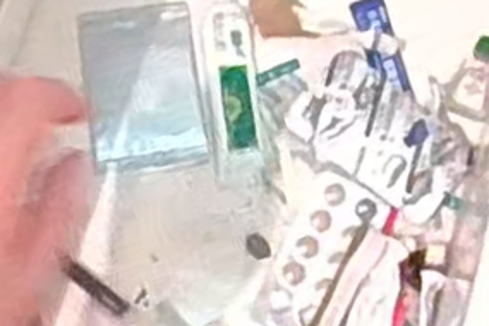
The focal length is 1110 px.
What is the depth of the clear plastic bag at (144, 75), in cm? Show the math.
Opposite edges: (130, 6), (154, 168)
True span ≈ 9.5 cm
Span in pixels = √((154 - 130)² + (168 - 6)²) = 164 px
Distance = focal length · true span / span in pixels = 1110 · 9.5 / 164 = 64.3 cm
